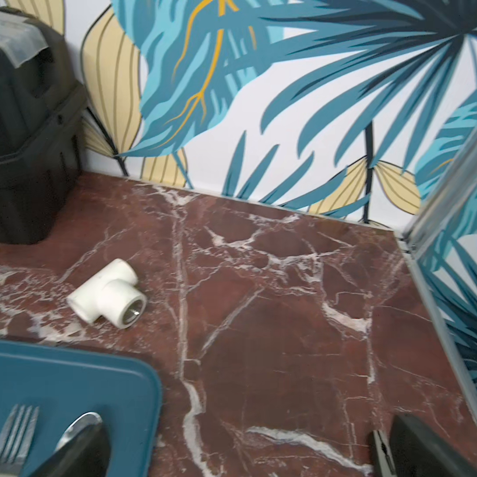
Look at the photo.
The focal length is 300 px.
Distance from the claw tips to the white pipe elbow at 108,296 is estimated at 242 millimetres.
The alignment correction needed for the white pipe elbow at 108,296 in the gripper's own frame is 142 millimetres left and 72 millimetres down.
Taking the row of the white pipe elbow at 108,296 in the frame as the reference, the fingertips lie below it.
